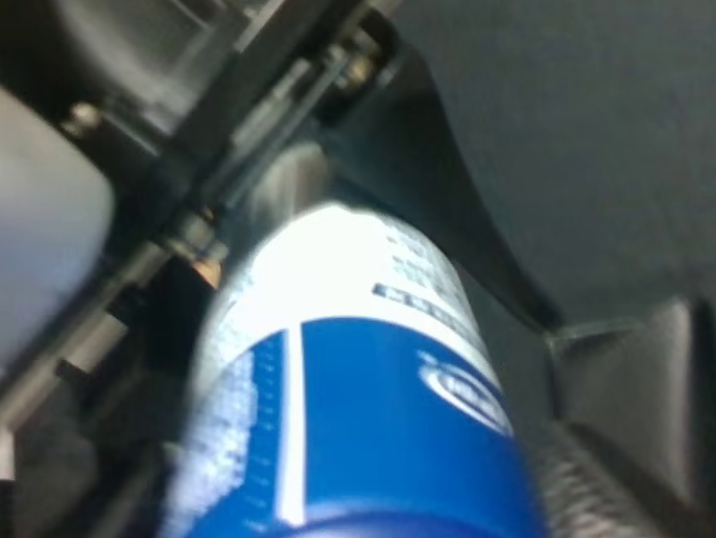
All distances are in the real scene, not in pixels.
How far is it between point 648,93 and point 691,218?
6.3cm

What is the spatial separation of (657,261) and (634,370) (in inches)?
2.46

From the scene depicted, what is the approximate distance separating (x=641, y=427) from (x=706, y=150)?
13.2 cm

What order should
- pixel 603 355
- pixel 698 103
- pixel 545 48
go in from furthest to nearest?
pixel 545 48 > pixel 698 103 > pixel 603 355

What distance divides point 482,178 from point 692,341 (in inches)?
5.16

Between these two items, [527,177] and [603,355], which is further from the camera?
[527,177]

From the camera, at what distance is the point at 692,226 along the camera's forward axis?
0.386 m

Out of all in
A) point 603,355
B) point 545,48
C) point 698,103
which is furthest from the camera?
point 545,48

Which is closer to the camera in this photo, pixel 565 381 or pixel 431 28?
pixel 565 381

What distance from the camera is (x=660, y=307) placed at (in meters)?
0.352

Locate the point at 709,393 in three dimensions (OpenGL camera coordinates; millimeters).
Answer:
(138, -49, -348)

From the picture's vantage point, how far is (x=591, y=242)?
402 mm

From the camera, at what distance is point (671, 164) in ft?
1.296

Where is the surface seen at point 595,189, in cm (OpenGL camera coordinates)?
(11.1, 3.7, -40.7)

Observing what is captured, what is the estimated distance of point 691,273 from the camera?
0.381 meters

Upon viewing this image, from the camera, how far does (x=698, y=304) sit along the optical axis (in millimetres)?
355

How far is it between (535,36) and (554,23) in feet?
0.034

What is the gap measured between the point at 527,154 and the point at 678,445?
15.6cm

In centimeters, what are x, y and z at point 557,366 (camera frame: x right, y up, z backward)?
(8.7, -4.3, -38.3)

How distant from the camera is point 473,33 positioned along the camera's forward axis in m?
0.450

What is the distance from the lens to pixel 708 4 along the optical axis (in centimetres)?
40.4

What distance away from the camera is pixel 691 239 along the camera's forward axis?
0.385 meters
